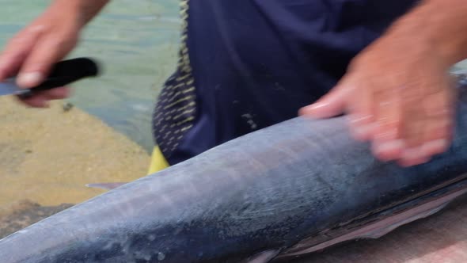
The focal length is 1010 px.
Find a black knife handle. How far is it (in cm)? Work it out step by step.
Position in the image: (68, 73)
Endpoints: (29, 89), (96, 62)
Size in pixels = sqrt((96 - 29)^2 + (89 - 62)^2) = 72 px
Physical size ≈ 9.0 cm
Distance = focal length * physical size / size in pixels = 1010 * 9.0 / 72 = 126.2 cm
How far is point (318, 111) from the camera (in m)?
1.102
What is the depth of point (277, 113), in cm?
132.3
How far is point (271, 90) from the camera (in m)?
1.313
